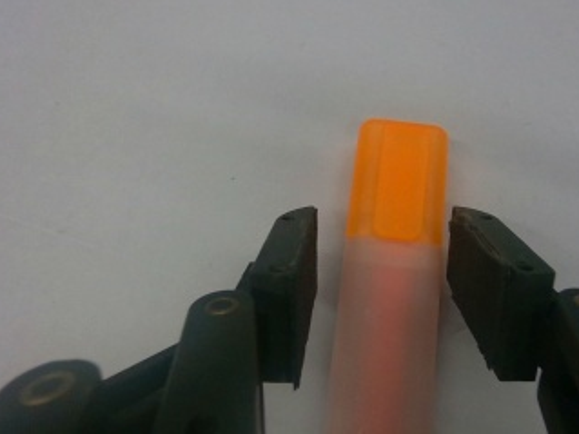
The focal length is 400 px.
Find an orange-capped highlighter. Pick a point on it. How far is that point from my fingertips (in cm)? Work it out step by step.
Where the fingertips would meet: at (380, 238), depth ≈ 11.2 cm
Orange-capped highlighter: at (400, 184), depth ≈ 11.2 cm
Ahead = object depth - fingertip depth = 11.2 - 11.2 = 0.0 cm
Right of the fingertips ≈ 0.5 cm
Down from the fingertips ≈ -1.5 cm
Total distance = sqrt(ahead^2 + right^2 + down^2) = sqrt(0.0^2 + 0.5^2 + (-1.5)^2) = 1.6 cm
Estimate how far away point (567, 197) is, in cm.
12.2
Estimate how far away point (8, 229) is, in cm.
11.8
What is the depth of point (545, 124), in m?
0.129
